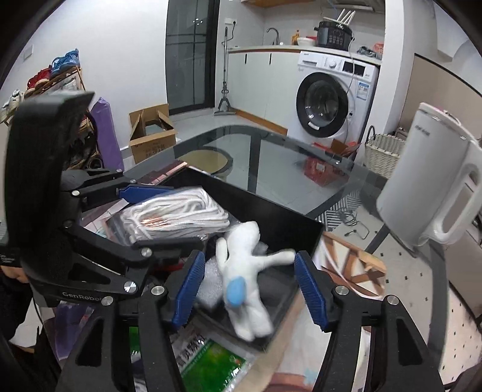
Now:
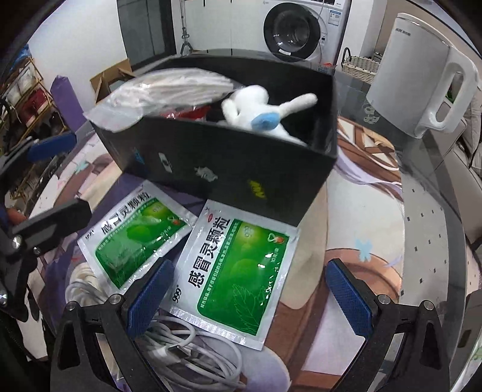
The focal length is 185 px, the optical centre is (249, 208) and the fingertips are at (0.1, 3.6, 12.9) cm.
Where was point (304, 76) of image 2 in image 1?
[295, 219]
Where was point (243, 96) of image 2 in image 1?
[235, 239]
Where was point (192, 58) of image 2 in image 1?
[198, 174]
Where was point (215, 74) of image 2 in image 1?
[215, 206]
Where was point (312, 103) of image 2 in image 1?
[291, 261]
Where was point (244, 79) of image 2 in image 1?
[243, 212]
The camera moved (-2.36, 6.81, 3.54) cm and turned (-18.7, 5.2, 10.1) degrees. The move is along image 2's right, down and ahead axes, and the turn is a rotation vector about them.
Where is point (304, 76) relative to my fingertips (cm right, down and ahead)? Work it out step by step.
In image 1: (295, 219)
Lens distortion: too large to triangulate
Estimated depth ≈ 12.7 cm
Right of the camera ≈ 4.8 cm
Down from the camera ≈ -11.6 cm
From the fingertips = (right, down, depth) - fingertips = (4.8, -11.6, 12.7) - (0.1, 3.6, 12.9) = (4.7, -15.2, -0.2) cm
Is that point where the fingertips would close? no
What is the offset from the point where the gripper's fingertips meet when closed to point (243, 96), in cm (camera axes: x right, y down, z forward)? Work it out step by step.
In image 1: (235, 239)
Lens distortion: too large to triangulate
Estimated depth ≈ 13.3 cm
Right of the camera ≈ -0.5 cm
Down from the camera ≈ -9.3 cm
From the fingertips = (right, down, depth) - fingertips = (-0.5, -9.3, 13.3) - (0.1, 3.6, 12.9) = (-0.6, -12.9, 0.4) cm
Is that point where the fingertips would close? no
